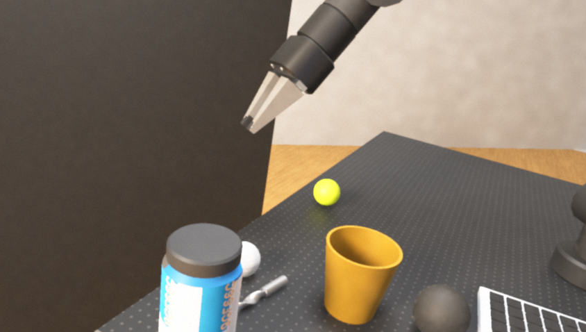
Q1. What's the spatial distance between the jar at (201,280) and the ball at (441,310)? Tell me briefly.
A1. The jar at (201,280) and the ball at (441,310) are 24.0cm apart.

Q2. Need depth of the ball at (441,310) from the camera. Tell me briefly.
A2. The ball at (441,310) lies at roughly 41.1cm from the camera.

Q3. Between the point at (63,301) and the jar at (201,280), which is further from where the shot was taken? Answer in a sentence.
A3. In this photo, of the jar at (201,280) and the point at (63,301), the more distant one is the point at (63,301).

Q4. Say the depth of the point at (170,197). Answer in a sentence.
A4. Along the camera's viewing axis, the point at (170,197) is 99.5cm out.

Q5. I want the depth gap: how far behind the point at (327,185) is the point at (67,287)? Answer in a sentence.
A5. The additional distance from the camera to the point at (67,287), beyond the point at (327,185), is 12.7cm.

Q6. Please report the distance between the lens and the point at (184,312). Answer in a sentence.
A6. Seen from the camera, the point at (184,312) lies at a depth of 32.4cm.

Q7. Range to the point at (462,214)? Answer in a sentence.
A7. In this image, the depth of the point at (462,214) is roughly 74.1cm.

Q8. Can you tell if the point at (440,173) is more than 50cm away from the camera? Reply YES or NO.
A8. YES

